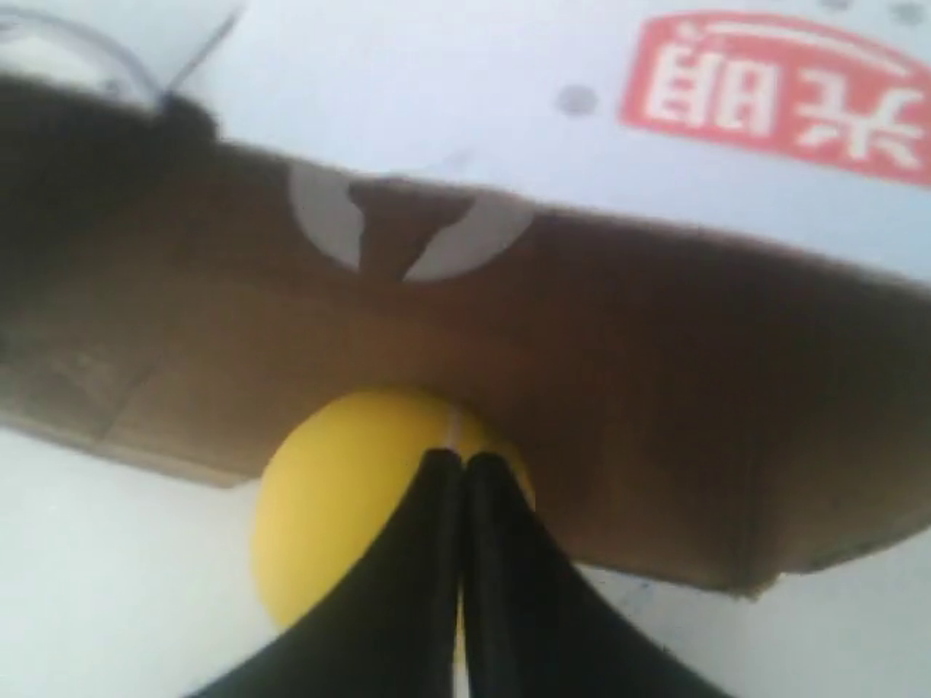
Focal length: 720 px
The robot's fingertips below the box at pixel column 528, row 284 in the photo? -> Yes.
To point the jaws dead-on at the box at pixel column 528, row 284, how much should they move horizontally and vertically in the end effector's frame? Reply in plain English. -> In the plane perpendicular to the gripper's axis, the tool must move to align with the box at pixel column 528, row 284 by 19 mm to the right and 12 mm up.
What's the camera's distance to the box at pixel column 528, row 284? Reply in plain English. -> The box at pixel column 528, row 284 appears at a camera distance of 195 mm.
